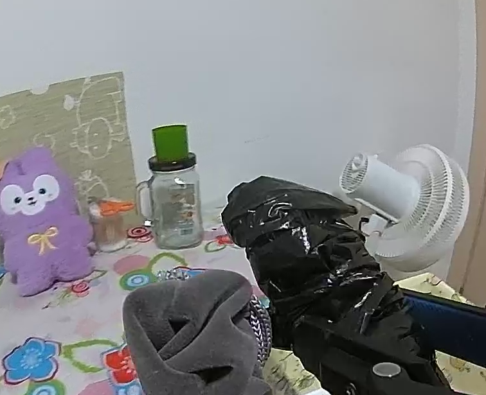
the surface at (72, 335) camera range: 41.3 centimetres
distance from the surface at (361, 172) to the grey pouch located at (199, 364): 74.2 centimetres
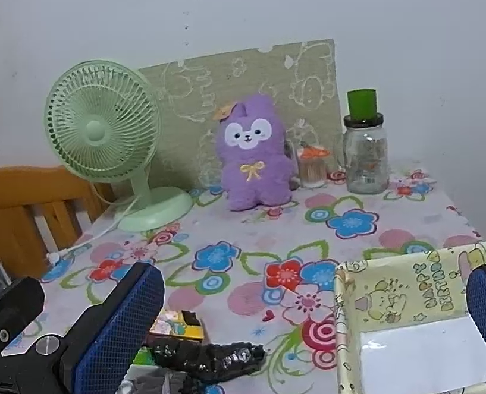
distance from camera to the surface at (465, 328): 30.5 centimetres
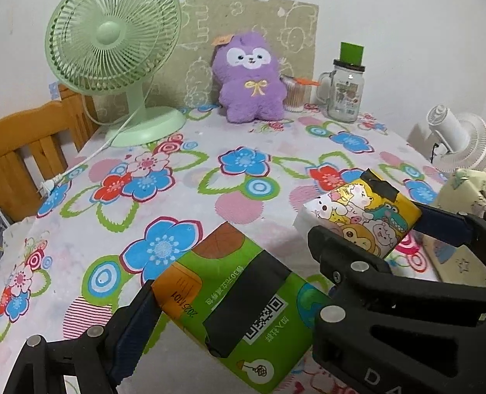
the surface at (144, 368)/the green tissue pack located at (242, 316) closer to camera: the green tissue pack located at (242, 316)
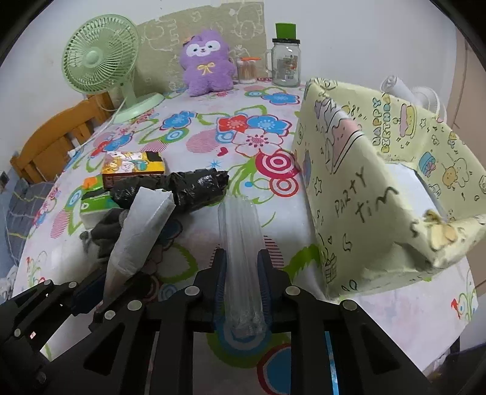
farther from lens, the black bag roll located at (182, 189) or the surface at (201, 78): the surface at (201, 78)
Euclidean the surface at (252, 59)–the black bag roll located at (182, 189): 44.3 centimetres
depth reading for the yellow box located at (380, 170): 5.5 centimetres
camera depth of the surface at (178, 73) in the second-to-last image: 50.4 centimetres
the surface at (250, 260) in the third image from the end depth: 53.9 centimetres
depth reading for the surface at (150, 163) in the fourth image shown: 19.4 centimetres
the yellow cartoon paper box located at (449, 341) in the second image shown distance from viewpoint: 30.2 centimetres
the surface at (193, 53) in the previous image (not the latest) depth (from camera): 48.0 centimetres
